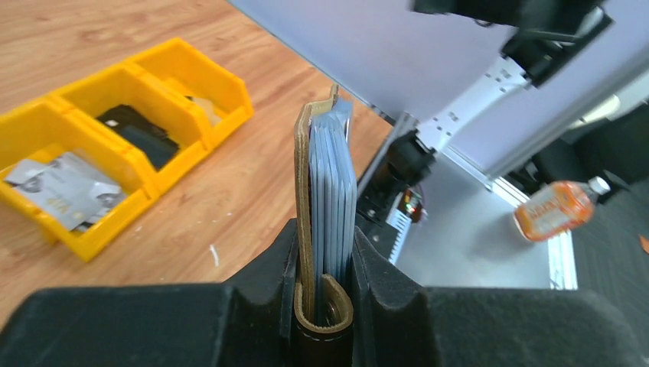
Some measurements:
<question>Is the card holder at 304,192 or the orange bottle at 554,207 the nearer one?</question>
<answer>The card holder</answer>
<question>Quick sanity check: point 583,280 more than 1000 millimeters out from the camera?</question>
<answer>Yes</answer>
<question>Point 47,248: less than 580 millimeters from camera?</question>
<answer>Yes</answer>
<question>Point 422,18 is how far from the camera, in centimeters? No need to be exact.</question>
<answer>Approx. 75 centimeters</answer>
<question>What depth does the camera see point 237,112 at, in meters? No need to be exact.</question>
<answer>Approx. 0.58 meters</answer>
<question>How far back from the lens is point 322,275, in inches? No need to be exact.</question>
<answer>Approx. 4 inches</answer>
